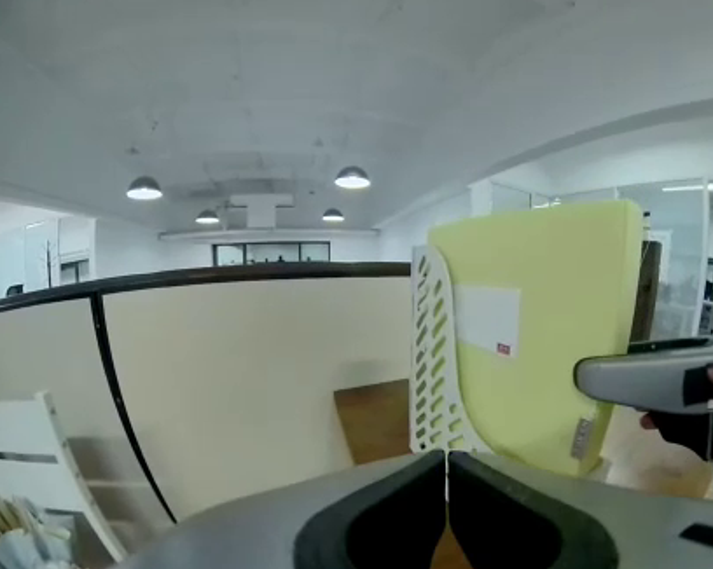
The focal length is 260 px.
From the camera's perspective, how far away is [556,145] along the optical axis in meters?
1.839

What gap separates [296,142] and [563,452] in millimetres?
5232

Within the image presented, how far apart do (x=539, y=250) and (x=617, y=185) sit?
4.193 m

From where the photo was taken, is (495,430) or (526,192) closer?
(495,430)

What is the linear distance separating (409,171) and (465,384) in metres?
4.787

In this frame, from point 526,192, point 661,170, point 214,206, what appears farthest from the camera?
point 214,206

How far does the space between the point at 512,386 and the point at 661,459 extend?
383mm

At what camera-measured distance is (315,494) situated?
63mm

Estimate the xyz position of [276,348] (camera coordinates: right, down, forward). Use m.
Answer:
(-0.171, 0.129, 0.561)

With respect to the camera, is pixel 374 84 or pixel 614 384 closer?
pixel 614 384

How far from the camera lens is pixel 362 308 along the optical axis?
0.600 m

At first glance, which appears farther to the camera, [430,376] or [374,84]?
[374,84]

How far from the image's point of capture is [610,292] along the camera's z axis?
105 millimetres

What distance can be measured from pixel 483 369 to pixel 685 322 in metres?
3.772

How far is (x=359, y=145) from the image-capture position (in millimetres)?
4615

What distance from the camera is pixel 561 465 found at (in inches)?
4.79

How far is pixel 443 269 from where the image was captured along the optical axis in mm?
257

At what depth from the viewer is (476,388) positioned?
8.21 inches

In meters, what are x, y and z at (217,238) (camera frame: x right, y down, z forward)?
(-3.366, -1.147, 6.476)

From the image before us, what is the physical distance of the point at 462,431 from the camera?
21.8cm

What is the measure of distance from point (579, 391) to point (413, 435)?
28.2 centimetres

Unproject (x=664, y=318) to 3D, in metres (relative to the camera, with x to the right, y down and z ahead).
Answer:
(3.592, 0.263, 1.727)

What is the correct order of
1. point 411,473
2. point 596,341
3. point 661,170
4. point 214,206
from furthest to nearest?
point 214,206, point 661,170, point 596,341, point 411,473
